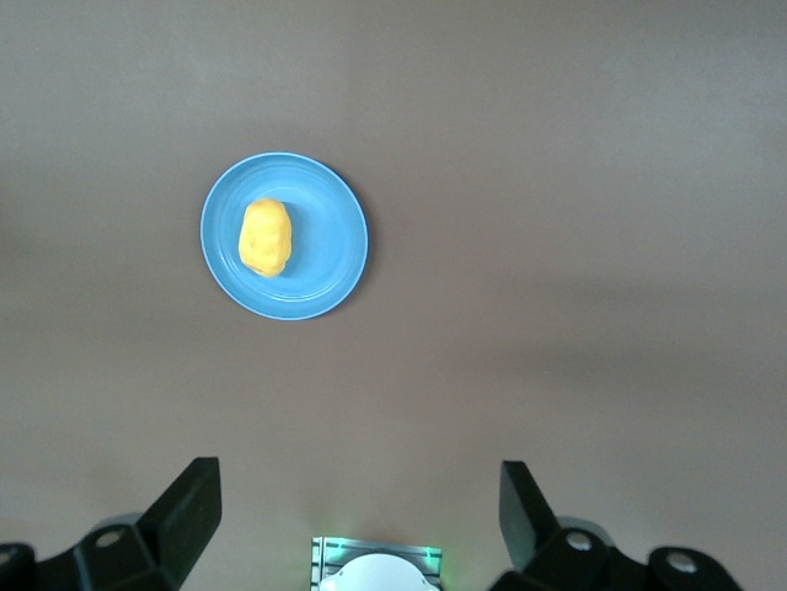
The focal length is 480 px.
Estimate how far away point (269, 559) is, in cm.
72.4
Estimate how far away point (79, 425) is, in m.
0.670
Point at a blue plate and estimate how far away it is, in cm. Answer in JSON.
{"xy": [324, 270], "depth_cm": 58.5}
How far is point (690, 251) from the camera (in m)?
0.563
